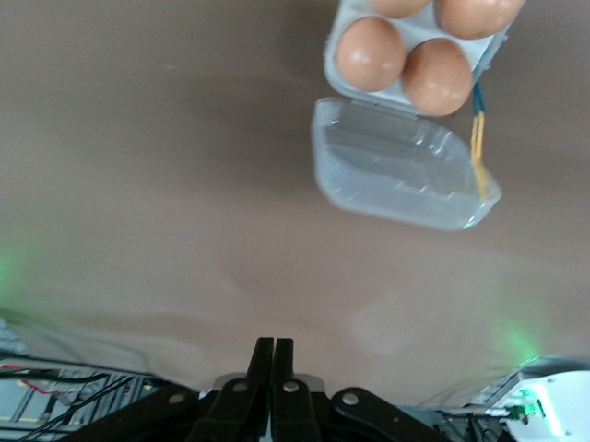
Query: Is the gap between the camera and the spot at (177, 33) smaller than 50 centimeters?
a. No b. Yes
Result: b
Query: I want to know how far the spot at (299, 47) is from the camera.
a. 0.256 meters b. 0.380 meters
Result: a
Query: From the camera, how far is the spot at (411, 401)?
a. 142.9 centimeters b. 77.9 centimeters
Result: b
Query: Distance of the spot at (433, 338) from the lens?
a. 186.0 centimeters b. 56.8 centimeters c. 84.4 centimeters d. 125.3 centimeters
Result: b
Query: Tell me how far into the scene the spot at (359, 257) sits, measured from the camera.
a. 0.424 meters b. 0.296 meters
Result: a
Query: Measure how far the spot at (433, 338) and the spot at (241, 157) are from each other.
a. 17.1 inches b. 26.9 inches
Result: a
